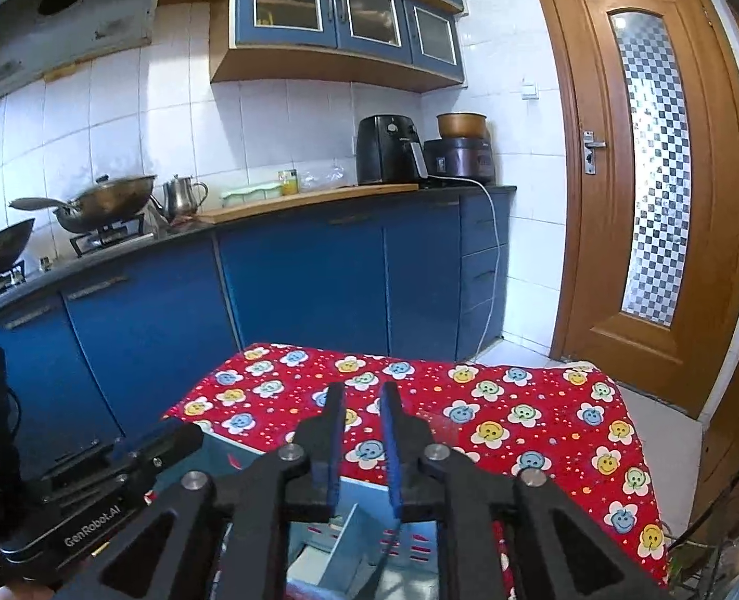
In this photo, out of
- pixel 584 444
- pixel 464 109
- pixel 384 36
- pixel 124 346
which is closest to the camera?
pixel 584 444

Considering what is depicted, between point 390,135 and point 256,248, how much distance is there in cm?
69.8

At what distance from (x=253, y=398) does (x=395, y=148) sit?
100.8 centimetres

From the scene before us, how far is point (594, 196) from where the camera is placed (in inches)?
39.39

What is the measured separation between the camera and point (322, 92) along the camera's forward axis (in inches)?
45.70

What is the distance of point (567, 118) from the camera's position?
958mm

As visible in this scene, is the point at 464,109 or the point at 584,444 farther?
the point at 464,109

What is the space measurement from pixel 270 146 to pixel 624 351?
5.529ft

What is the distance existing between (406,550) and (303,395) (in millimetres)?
252

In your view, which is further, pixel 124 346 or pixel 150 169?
pixel 150 169

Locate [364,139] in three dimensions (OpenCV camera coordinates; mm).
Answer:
(-18, -623, 1128)

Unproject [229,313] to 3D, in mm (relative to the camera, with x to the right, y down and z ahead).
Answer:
(-325, 31, 693)

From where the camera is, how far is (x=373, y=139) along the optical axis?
1086 millimetres

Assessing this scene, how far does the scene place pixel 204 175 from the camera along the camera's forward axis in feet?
3.23

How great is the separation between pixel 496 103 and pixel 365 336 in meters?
1.21

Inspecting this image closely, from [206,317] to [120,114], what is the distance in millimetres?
858

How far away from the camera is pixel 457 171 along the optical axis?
122.6 centimetres

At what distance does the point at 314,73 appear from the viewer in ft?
3.41

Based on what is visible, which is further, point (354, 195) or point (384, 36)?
point (384, 36)

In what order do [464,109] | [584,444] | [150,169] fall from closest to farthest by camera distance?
[584,444] < [150,169] < [464,109]

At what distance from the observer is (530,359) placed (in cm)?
140.0

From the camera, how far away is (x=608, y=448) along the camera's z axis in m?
0.24

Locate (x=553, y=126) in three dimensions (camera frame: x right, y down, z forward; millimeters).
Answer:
(773, -731, 1029)
